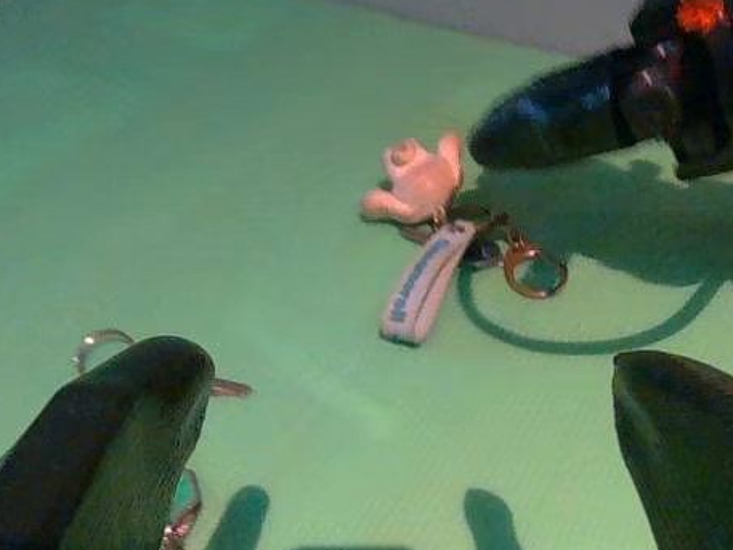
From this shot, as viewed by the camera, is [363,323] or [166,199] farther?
[166,199]

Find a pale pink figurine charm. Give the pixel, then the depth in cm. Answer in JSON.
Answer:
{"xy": [419, 181], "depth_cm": 27.6}

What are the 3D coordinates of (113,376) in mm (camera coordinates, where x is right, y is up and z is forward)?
(-31, -13, 79)

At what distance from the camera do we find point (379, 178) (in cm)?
30.2

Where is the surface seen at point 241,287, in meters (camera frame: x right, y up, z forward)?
(-0.050, -0.006, 0.258)

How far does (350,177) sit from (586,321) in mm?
126

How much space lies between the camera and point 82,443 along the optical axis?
2.58 inches

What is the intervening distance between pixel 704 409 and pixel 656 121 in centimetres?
13.3

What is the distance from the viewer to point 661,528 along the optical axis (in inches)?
3.40

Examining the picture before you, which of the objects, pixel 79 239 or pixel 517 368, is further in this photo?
pixel 79 239

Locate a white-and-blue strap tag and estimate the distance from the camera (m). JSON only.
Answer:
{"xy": [422, 281], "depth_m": 0.244}

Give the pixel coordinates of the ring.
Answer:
[538, 271]

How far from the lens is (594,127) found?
7.94 inches

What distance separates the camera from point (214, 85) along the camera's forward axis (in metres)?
0.372

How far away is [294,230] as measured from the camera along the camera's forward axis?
0.281 m

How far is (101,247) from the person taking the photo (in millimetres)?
280

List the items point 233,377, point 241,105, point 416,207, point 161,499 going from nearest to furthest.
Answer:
point 161,499
point 233,377
point 416,207
point 241,105

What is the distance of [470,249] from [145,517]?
0.670ft

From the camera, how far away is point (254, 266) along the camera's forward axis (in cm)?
26.6

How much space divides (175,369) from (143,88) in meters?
0.327
